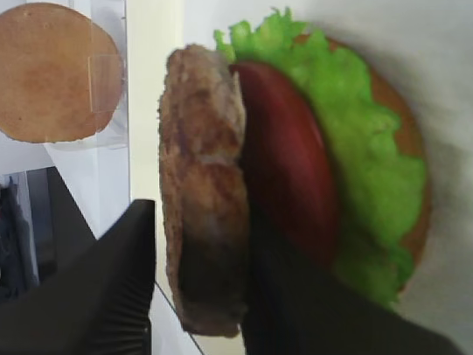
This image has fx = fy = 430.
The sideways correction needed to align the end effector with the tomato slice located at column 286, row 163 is 2 centimetres to the right.
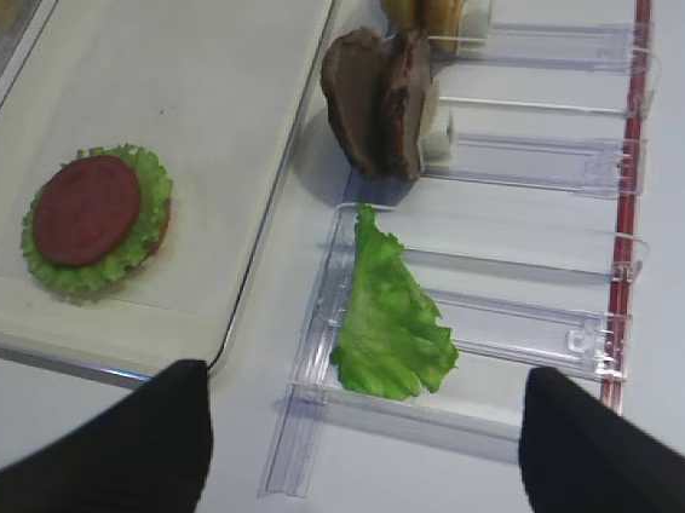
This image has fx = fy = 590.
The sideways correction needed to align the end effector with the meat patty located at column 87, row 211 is 19 centimetres to the left.
